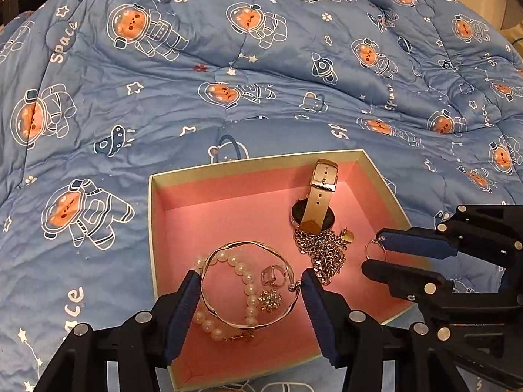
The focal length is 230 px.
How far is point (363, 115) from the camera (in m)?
0.34
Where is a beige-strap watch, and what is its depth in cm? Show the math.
Pixel: (323, 183)
Endpoints: (308, 193), (330, 200)
Span in the image = sqrt((330 - 308)**2 + (200 - 193)**2) = 23 px
Real span ~ 1.7 cm
Depth = focal length * real span / span in the image = 230 * 1.7 / 23 = 17.0 cm
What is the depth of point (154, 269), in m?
0.12
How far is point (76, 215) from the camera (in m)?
0.18
